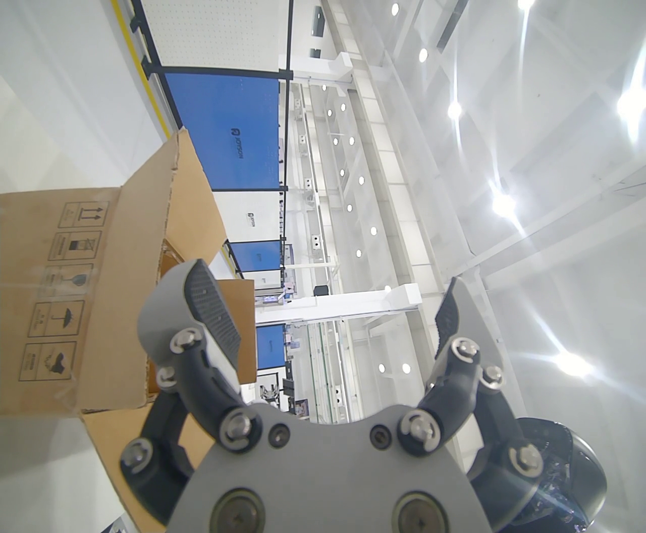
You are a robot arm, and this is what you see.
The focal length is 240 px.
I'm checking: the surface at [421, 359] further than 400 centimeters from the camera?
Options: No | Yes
Yes
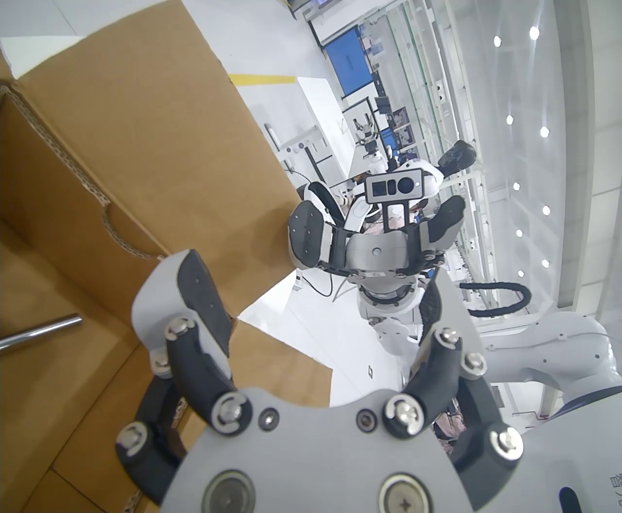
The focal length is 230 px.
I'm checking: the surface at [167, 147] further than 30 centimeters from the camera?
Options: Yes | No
No
